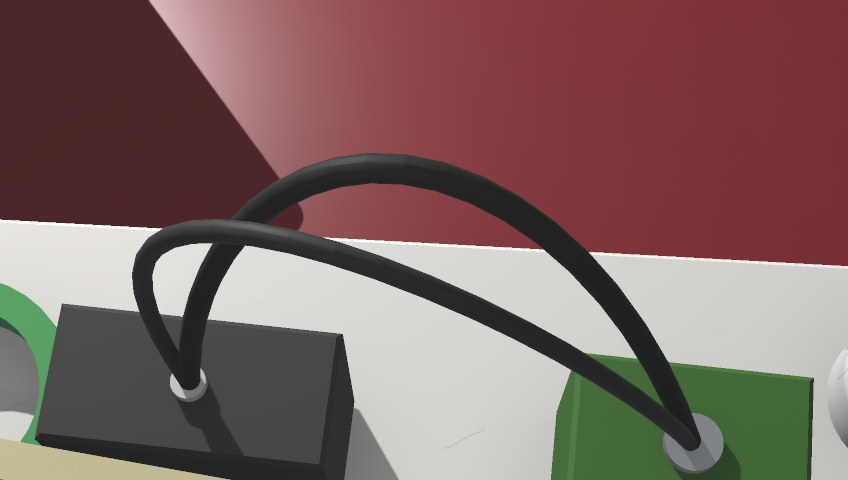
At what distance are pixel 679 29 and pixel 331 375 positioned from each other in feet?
3.370

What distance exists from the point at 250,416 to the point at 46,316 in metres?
0.142

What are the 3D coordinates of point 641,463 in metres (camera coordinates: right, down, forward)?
(0.079, 0.081, 0.553)

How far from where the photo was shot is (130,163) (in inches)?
57.50

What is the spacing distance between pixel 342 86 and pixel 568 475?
0.972 meters

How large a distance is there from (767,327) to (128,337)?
0.927 ft

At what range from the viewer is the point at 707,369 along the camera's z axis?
0.566 m

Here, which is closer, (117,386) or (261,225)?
(261,225)

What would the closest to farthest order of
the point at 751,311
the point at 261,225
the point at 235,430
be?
1. the point at 261,225
2. the point at 235,430
3. the point at 751,311

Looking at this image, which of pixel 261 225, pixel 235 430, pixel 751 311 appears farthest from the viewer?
pixel 751 311

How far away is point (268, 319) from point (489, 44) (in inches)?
34.23

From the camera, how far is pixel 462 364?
66.8cm

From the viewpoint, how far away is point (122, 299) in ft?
2.225

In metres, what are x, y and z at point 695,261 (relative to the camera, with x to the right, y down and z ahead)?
(0.121, 0.010, 0.684)

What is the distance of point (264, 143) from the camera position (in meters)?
1.468

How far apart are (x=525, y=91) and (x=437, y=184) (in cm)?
110.9

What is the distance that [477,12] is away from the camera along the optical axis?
1516mm

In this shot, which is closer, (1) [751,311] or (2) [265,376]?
(2) [265,376]

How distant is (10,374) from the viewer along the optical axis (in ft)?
2.186

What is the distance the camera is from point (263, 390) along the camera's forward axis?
0.555 metres

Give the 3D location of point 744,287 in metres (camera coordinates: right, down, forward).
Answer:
(0.142, 0.021, 0.680)

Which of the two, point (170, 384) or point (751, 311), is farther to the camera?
point (751, 311)

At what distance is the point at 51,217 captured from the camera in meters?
1.442
